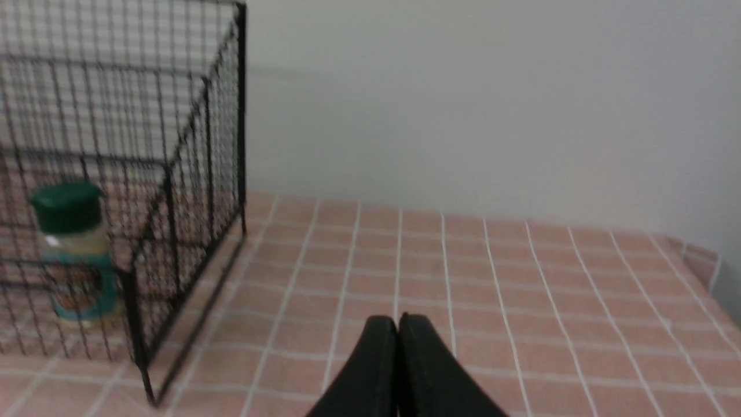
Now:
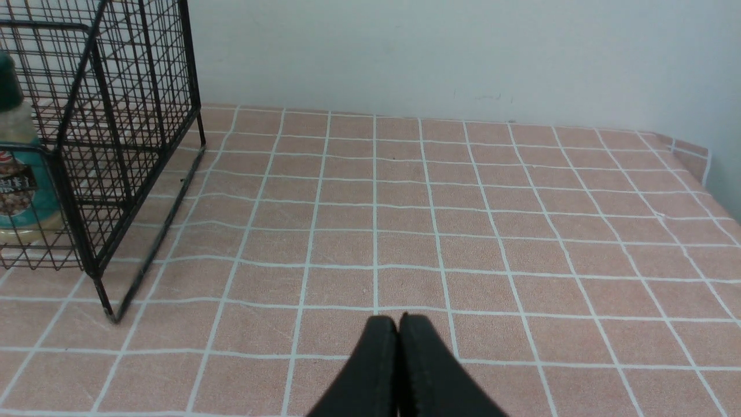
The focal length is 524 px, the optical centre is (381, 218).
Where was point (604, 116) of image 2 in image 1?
[617, 219]
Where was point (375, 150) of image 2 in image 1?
[400, 245]
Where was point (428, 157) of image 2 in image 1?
[448, 253]
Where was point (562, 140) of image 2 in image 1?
[577, 241]
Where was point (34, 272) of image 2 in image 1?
[87, 356]
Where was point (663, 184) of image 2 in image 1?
[673, 291]
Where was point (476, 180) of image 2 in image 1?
[492, 279]
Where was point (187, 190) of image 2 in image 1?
[226, 278]
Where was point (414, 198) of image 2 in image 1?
[434, 294]
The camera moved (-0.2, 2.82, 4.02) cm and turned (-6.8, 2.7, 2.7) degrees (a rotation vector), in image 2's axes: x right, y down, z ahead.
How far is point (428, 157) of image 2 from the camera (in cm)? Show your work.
In image 1: (448, 253)
Lens distortion: small
Corrected for the turn = (448, 253) rotated by (6.8, -2.7, -2.7) degrees = (423, 188)
Disparity in y = 188 - 157 = 31 px
Pixels from centre = 188 - 218 = -30 px
Depth = (focal length * move down - pixels from centre * move ahead) / disparity = (524 * 2.82 - (-30) * 4.02) / 31 = (1477.68 - (-120.6)) / 31 = 1598.28 / 31 = 51.6 cm
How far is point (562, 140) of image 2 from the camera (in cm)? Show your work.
In image 1: (577, 241)
Lens distortion: small
Corrected for the turn = (577, 241) rotated by (6.8, -2.7, -2.7) degrees = (549, 170)
Disparity in y = 170 - 140 = 30 px
Pixels from centre = 170 - 218 = -48 px
Depth = (focal length * move down - pixels from centre * move ahead) / disparity = (524 * 2.82 - (-48) * 4.02) / 30 = (1477.68 - (-192.96)) / 30 = 1670.64 / 30 = 55.7 cm
